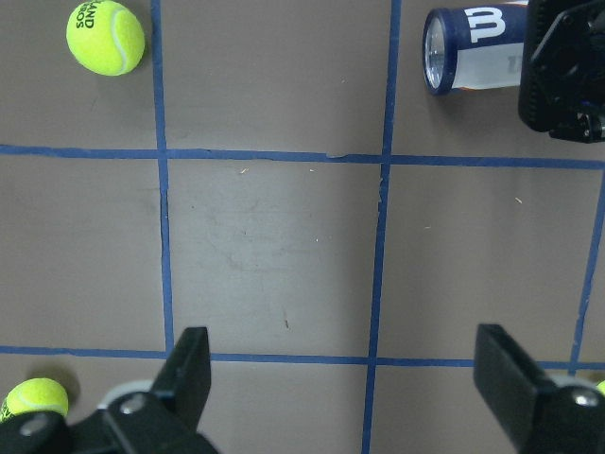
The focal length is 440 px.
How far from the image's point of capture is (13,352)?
523 millimetres

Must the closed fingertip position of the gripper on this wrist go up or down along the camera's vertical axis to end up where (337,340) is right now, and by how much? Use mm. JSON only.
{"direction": "down", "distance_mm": 97}

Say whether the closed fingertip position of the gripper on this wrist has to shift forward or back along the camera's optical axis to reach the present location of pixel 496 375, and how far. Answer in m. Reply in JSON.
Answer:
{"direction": "back", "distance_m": 0.033}

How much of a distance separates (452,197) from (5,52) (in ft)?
1.607

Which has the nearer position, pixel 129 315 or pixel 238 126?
pixel 238 126

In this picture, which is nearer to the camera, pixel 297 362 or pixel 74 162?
pixel 74 162

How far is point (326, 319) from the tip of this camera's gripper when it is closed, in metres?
0.361

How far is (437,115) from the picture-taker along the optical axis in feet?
1.518

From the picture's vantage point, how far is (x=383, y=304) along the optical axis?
0.508 meters

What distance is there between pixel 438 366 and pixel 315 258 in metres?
0.199

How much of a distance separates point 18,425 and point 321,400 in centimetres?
48.3

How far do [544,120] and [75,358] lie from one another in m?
0.542

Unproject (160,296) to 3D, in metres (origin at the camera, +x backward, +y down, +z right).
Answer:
(-0.507, 0.082, -0.172)

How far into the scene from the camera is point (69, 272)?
501mm

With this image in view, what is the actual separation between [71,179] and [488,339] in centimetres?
47.3

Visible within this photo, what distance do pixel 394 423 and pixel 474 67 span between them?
414 millimetres

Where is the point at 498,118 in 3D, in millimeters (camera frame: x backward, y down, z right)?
(-463, -112, 197)

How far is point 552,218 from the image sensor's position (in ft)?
1.595

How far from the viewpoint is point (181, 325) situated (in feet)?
1.690

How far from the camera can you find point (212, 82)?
455 millimetres

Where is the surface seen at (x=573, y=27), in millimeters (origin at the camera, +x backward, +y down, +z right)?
(-243, -109, 145)

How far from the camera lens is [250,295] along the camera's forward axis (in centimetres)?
50.7

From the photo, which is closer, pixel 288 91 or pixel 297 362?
pixel 288 91

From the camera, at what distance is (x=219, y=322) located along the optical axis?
51.4 cm

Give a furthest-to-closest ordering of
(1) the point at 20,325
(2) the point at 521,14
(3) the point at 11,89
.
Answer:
(1) the point at 20,325 → (3) the point at 11,89 → (2) the point at 521,14

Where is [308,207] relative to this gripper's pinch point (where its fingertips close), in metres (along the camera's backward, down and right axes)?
(-0.325, -0.058, -0.013)

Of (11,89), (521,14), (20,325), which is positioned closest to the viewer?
(521,14)
